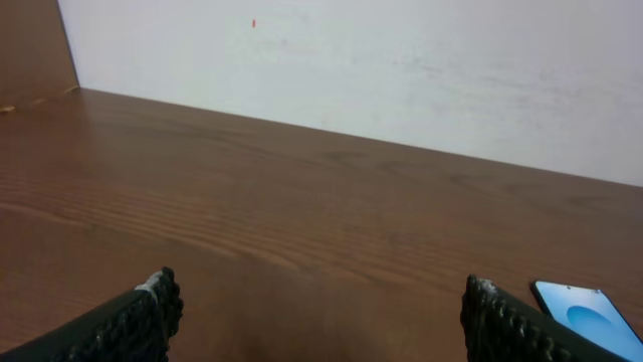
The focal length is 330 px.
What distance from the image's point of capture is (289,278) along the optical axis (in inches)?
12.25

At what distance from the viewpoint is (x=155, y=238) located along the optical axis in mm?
330

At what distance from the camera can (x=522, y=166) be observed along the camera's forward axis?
60.5cm

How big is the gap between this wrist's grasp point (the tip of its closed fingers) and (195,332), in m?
0.204

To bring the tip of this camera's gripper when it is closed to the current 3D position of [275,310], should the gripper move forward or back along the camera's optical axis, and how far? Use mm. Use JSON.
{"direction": "forward", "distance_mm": 184}

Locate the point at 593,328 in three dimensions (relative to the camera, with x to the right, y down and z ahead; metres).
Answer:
(0.247, 0.135, 0.297)

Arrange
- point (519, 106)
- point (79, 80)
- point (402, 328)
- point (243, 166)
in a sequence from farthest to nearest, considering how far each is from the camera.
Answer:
point (79, 80), point (519, 106), point (243, 166), point (402, 328)

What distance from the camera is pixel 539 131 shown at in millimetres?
573

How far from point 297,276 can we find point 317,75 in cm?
37.7

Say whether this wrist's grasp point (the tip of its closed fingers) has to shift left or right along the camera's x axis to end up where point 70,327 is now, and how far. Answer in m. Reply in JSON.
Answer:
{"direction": "left", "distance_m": 0.050}

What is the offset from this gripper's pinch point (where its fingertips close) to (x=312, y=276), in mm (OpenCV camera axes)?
(-10, 58, 221)

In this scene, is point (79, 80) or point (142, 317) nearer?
point (142, 317)

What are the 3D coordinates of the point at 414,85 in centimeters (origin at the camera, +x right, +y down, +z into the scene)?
(15.5, -16.4, 56.0)

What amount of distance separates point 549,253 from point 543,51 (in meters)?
0.322

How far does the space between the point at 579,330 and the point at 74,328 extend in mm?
377

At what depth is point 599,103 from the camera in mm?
538

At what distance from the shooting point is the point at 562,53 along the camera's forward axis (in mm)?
508

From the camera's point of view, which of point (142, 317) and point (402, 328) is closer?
point (142, 317)

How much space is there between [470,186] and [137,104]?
613mm

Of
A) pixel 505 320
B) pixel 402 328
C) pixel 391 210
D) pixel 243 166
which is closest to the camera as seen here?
pixel 505 320

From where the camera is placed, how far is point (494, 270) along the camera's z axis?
35.6cm

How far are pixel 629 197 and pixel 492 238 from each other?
34.9 cm

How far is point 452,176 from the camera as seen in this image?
535 mm

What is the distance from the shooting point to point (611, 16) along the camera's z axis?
0.476 m

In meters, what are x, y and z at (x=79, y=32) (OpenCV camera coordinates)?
(-0.444, -0.270, 0.586)

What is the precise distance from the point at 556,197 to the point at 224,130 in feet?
1.833

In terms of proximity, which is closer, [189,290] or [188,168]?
[189,290]
